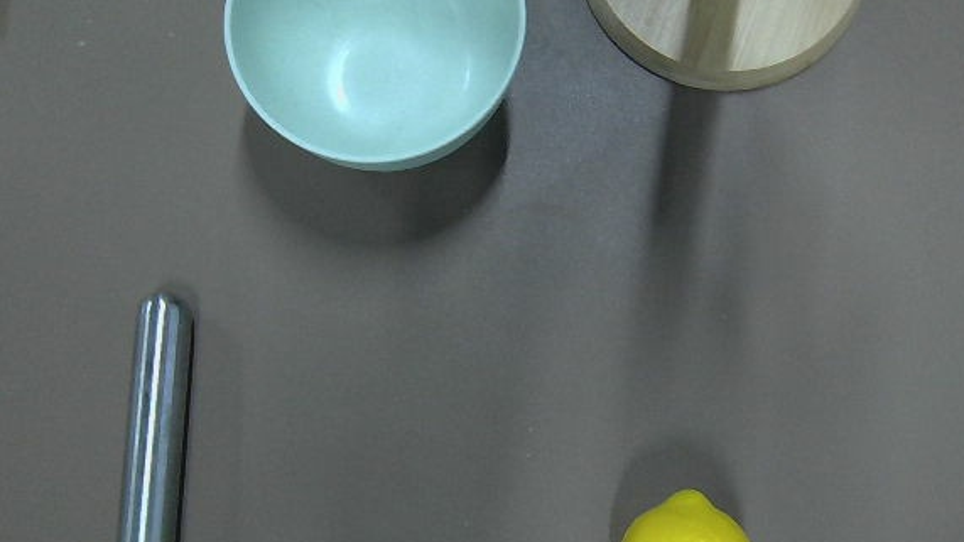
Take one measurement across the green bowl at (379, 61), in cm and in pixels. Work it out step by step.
Physical size ≈ 12.5 cm
Opposite edges: (230, 65), (515, 65)
Size in the image = 515 − 230 = 285 px
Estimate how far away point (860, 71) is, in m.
0.402
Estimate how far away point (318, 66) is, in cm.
38.9
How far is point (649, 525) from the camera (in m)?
0.330
